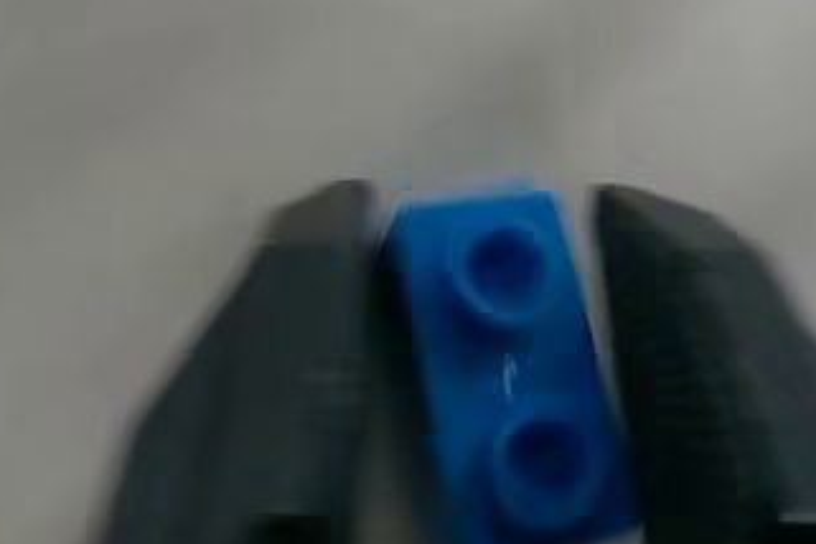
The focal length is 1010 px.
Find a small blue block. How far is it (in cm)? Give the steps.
Pixel: (527, 486)
Edges: (419, 395), (595, 365)
Apparent size = √((595 - 419)² + (395 - 365)²) = 179 px
Actual size ≈ 1.6 cm
Depth = focal length × actual size / apparent size = 1010 × 1.6 / 179 = 9.0 cm
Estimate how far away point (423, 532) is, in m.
0.090
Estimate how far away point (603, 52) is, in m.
0.116
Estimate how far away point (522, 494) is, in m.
0.084
